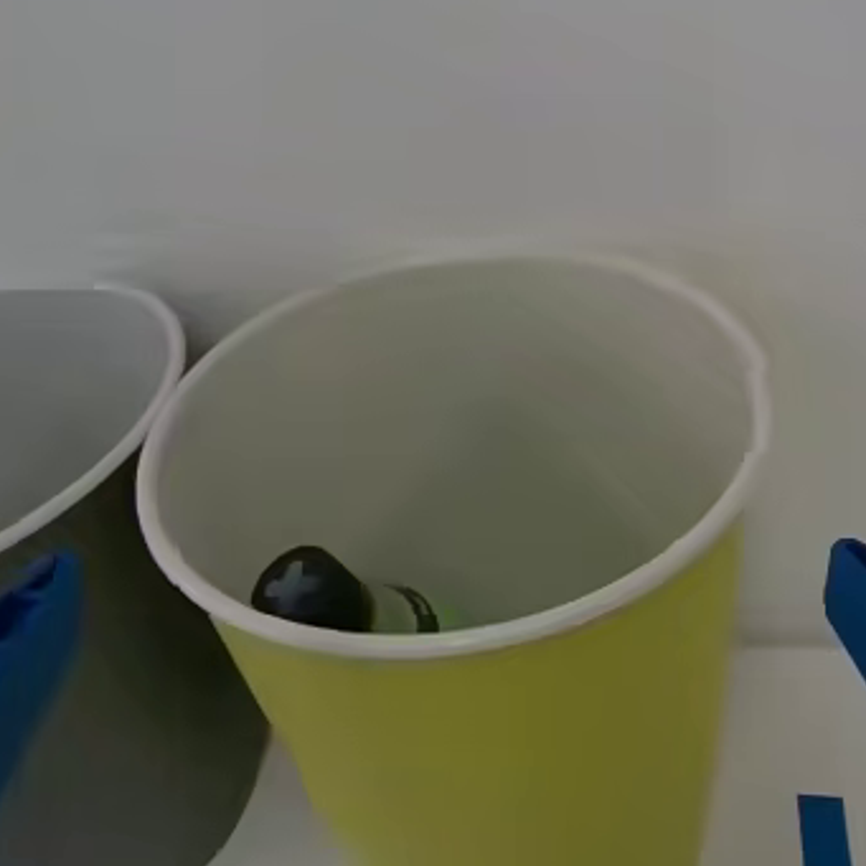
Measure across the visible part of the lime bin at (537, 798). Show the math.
Physical size ~ 18.8 cm
Opposite edges: (154, 558), (731, 653)
Size in the image = sqrt((731 - 154)**2 + (653 - 558)**2) = 585 px
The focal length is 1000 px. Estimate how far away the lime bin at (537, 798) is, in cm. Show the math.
Distance from the camera = focal length * physical size / size in the image = 1000 * 18.8 / 585 = 32.1 cm
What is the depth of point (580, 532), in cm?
45.3
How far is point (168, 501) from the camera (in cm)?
32.3
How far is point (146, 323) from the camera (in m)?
0.428
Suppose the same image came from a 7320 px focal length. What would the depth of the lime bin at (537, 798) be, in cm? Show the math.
Distance from the camera = focal length * physical size / size in the image = 7320 * 18.8 / 585 = 235.2 cm
